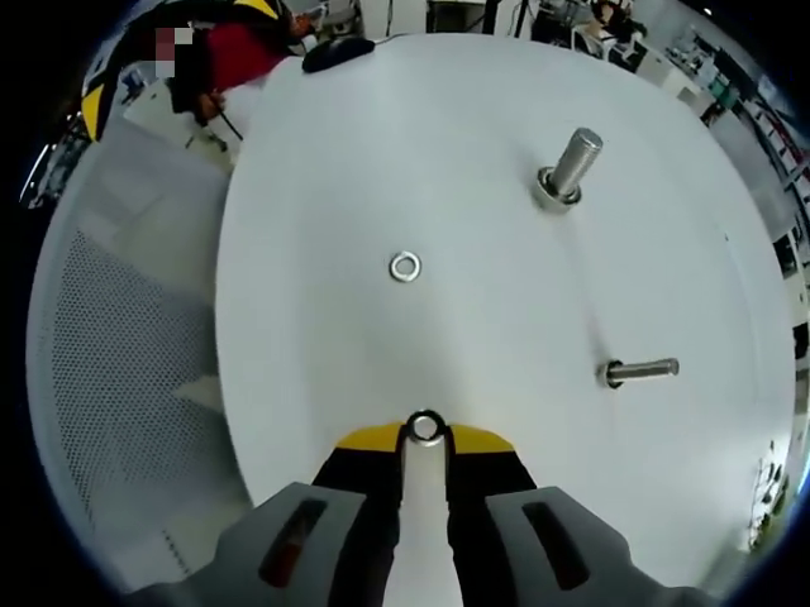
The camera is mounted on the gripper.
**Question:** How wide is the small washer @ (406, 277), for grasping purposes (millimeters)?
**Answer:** 19 mm

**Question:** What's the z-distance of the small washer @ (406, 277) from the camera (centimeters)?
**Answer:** 15.4 cm

